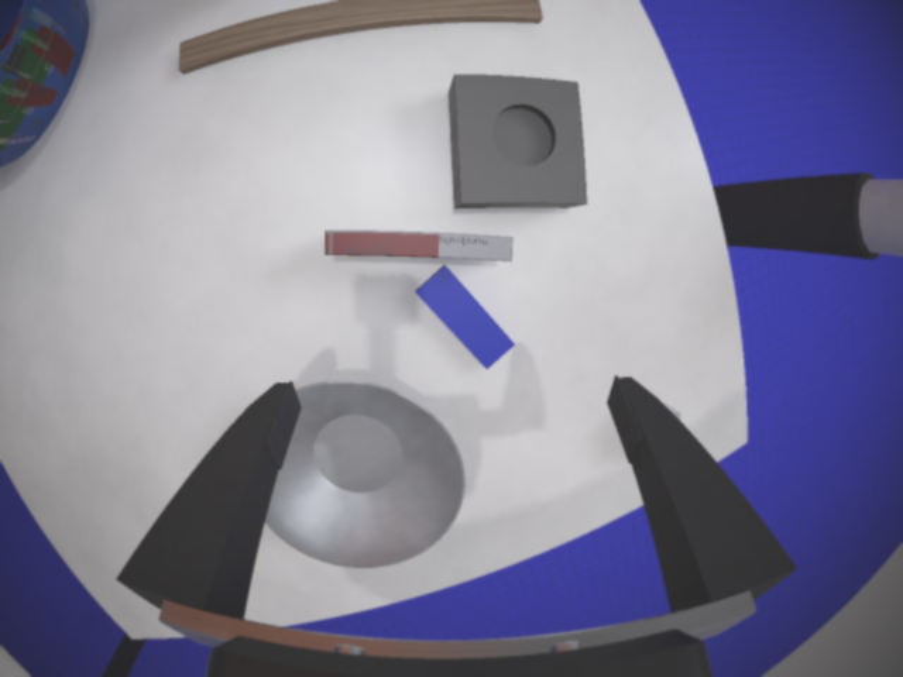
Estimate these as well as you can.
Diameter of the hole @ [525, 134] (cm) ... 3.5
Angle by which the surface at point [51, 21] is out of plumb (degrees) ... 4
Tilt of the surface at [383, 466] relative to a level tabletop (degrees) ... 0
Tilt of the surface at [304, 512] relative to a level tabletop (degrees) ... 46
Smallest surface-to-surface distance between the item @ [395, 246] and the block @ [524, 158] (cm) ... 1.5
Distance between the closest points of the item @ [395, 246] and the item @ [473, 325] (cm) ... 0.4
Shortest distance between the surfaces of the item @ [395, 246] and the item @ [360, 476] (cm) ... 6.2
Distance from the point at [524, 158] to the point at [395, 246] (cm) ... 8.5
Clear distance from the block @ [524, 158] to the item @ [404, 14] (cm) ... 4.9
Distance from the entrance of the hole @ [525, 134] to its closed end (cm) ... 0.8
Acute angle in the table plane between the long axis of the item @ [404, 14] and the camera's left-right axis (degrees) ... 7
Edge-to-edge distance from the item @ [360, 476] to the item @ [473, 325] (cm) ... 4.4
